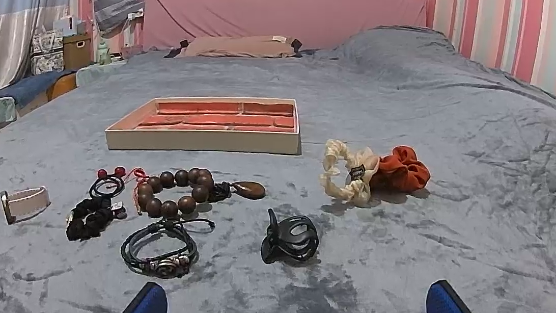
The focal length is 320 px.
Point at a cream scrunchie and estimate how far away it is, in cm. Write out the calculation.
Position in the image: (354, 192)
Opposite edges: (341, 199), (352, 153)
Apparent size = √((352 - 341)² + (199 - 153)²) = 47 px
Actual size ≈ 5.7 cm
Depth = focal length · actual size / apparent size = 320 · 5.7 / 47 = 38.8 cm
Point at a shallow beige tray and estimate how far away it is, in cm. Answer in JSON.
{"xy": [125, 135], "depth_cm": 46.5}
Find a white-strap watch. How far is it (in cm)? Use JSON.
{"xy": [29, 202], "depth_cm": 29.1}
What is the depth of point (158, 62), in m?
1.39
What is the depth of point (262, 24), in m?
1.87
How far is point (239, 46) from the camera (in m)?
1.72
